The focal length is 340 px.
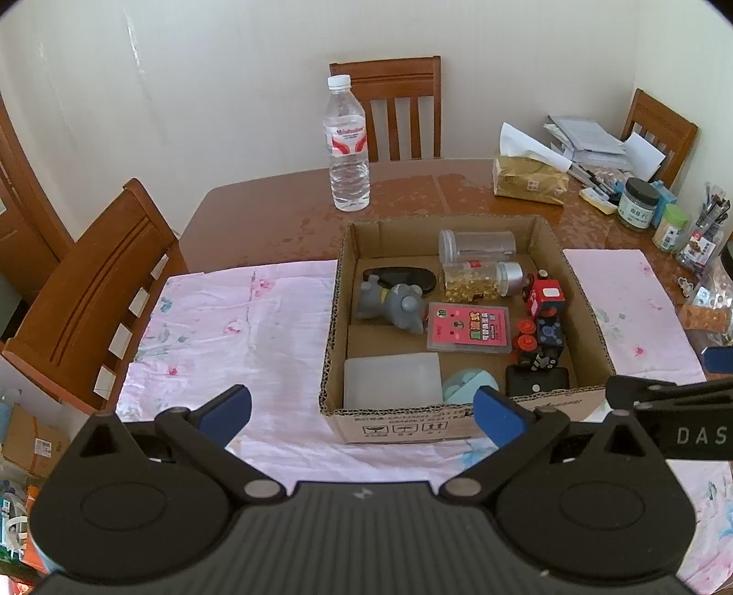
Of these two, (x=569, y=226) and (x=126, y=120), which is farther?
(x=126, y=120)

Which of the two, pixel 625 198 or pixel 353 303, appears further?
pixel 625 198

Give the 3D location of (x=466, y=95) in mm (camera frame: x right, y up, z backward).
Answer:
(389, 794, -1057)

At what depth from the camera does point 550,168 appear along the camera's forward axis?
0.477 m

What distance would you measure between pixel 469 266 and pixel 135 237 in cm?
54.0

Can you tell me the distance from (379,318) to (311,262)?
0.144m

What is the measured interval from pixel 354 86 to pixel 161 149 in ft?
2.756

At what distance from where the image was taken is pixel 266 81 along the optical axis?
0.998m

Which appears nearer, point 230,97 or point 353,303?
point 353,303

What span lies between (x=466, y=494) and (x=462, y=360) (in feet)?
0.919

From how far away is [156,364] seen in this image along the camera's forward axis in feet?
1.211

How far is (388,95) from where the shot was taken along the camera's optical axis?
1.016 m

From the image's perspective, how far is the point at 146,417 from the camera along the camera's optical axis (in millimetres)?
322

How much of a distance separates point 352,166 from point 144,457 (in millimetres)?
487

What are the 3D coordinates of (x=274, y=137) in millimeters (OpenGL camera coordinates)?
(-341, 658, -1176)

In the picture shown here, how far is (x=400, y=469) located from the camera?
27.7 cm

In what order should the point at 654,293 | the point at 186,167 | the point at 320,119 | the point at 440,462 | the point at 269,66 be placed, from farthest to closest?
the point at 186,167, the point at 320,119, the point at 269,66, the point at 654,293, the point at 440,462

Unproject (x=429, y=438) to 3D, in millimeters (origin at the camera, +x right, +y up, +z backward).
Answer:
(59, -116, -282)

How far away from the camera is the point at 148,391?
34.7 centimetres

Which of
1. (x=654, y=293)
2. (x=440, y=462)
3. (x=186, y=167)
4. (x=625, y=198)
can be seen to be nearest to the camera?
(x=440, y=462)

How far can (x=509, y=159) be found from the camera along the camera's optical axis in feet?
1.653

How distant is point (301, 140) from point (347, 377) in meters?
1.170

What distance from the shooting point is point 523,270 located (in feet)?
1.317
